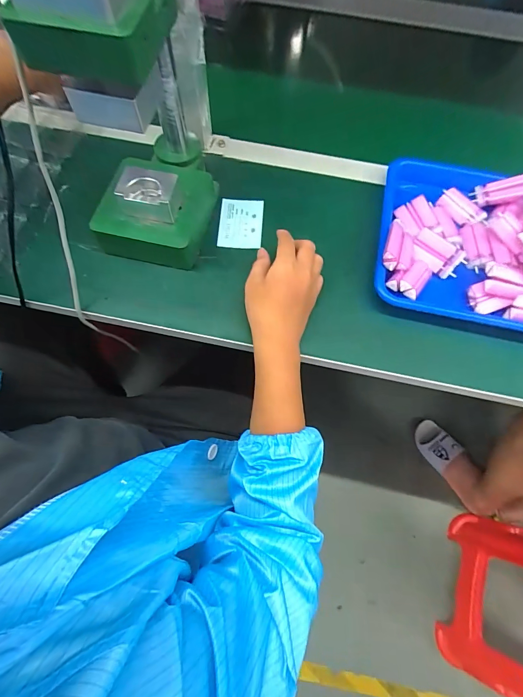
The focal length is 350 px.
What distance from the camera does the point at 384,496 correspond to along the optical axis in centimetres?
102.8

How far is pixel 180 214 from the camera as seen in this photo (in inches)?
17.48

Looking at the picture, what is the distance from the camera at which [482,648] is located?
761 mm

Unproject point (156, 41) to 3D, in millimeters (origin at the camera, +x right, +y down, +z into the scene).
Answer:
(-79, -232, 266)

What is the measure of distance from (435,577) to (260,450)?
881mm

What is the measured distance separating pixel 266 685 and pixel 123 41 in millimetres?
434

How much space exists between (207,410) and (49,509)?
1.189ft

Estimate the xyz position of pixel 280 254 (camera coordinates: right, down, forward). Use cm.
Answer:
(2.2, -10.9, 40.6)

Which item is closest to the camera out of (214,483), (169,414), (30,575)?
(30,575)

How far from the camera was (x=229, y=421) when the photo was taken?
557 millimetres

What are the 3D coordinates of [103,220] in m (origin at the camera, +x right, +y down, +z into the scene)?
(-0.191, -0.156, 0.428)

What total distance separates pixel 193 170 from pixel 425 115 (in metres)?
0.61

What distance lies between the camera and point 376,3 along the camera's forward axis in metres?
0.71

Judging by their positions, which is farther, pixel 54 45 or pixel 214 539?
pixel 214 539

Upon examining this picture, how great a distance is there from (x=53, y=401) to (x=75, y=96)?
1.443 feet

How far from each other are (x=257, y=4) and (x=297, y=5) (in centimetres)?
8.2

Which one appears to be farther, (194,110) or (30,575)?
(194,110)

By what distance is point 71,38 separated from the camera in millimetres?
250

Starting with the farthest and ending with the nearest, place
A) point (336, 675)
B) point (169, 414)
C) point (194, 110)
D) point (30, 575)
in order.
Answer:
1. point (336, 675)
2. point (169, 414)
3. point (194, 110)
4. point (30, 575)

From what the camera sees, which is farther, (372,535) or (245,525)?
(372,535)

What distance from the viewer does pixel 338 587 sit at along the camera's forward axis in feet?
3.12

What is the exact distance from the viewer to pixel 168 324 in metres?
0.43

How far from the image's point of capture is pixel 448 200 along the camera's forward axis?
49.5cm
